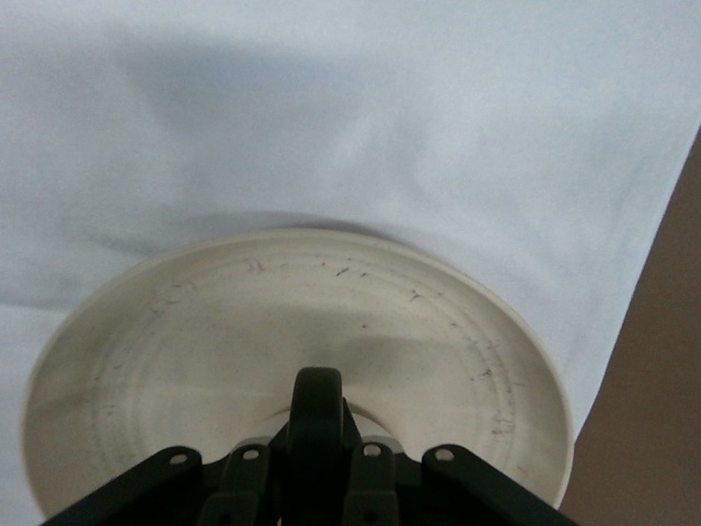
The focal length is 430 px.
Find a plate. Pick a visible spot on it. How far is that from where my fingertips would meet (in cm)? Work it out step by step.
Where the fingertips would meet: pixel (325, 419), depth: about 16.4 cm
Plate: pixel (186, 353), depth: about 17.6 cm
Ahead = object depth - fingertip depth = 17.6 - 16.4 = 1.2 cm
Right of the fingertips: about -5.8 cm
Down from the fingertips: about -2.3 cm
Straight-line distance = sqrt(ahead^2 + right^2 + down^2) = sqrt(1.2^2 + (-5.8)^2 + (-2.3)^2) = 6.4 cm
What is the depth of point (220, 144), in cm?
15.2
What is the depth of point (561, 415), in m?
0.180
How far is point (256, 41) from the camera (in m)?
0.140
